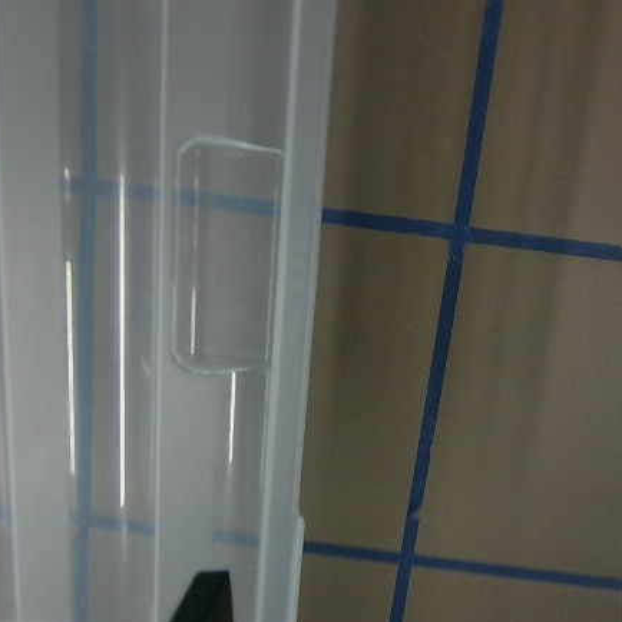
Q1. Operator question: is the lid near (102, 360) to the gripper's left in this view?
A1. Yes.

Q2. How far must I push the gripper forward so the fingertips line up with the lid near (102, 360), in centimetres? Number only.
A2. 29.6

